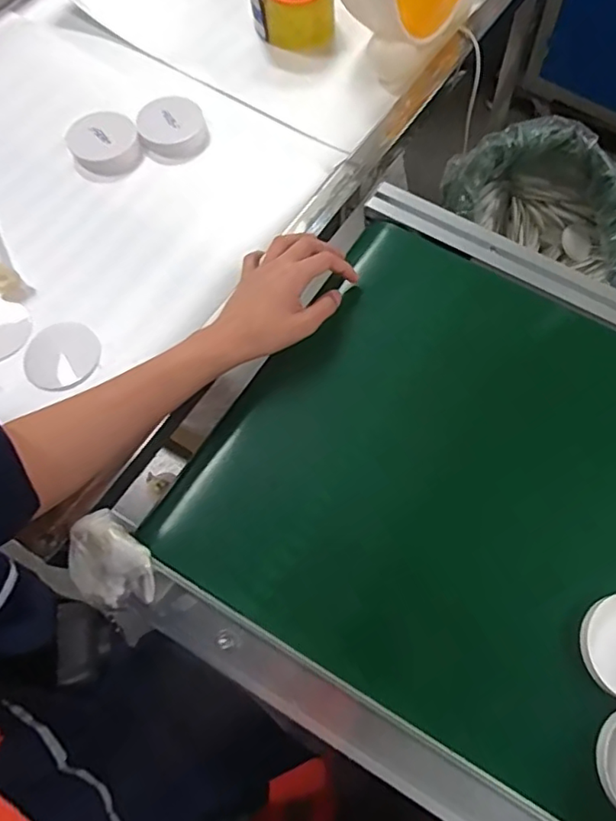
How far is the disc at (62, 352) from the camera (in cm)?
53.6
